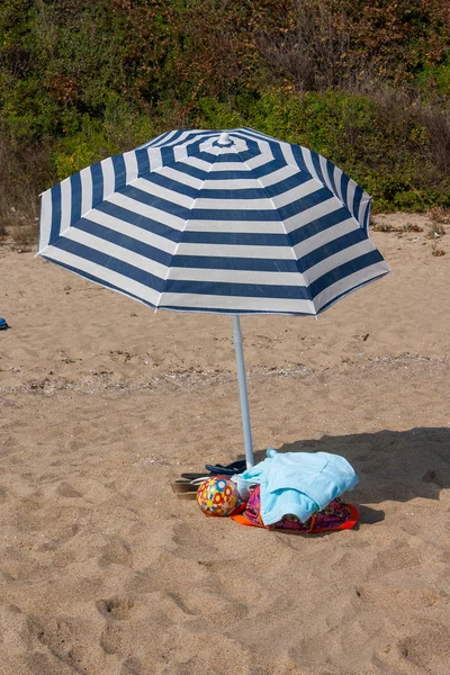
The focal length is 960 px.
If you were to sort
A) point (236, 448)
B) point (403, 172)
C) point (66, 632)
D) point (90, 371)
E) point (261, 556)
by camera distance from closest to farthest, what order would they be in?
1. point (66, 632)
2. point (261, 556)
3. point (236, 448)
4. point (90, 371)
5. point (403, 172)

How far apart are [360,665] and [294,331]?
19.7ft

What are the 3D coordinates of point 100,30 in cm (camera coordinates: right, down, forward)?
(-244, -601, 1877)

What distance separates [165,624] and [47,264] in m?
9.16

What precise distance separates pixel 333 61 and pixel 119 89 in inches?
158

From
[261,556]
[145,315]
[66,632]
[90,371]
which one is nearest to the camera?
[66,632]

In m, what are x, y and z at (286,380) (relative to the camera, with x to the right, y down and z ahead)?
(0.52, 0.37, 8.07)

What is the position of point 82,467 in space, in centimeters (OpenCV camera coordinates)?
(-86, 79, 580)

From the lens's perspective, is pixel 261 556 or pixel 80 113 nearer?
pixel 261 556

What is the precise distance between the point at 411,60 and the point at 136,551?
15601 mm

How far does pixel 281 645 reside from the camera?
3791mm

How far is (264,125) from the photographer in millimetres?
15805

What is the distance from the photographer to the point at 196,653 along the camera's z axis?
375cm

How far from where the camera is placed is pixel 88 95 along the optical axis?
58.1 feet

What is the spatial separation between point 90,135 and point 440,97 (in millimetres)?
6274

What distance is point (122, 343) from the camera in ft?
30.1

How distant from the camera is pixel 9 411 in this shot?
7.22m

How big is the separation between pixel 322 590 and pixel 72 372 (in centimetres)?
455

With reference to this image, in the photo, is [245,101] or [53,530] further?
[245,101]

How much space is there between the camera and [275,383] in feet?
26.3

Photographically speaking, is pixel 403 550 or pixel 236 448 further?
pixel 236 448

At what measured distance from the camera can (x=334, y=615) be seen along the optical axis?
402cm

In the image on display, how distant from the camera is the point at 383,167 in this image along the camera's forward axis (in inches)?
576
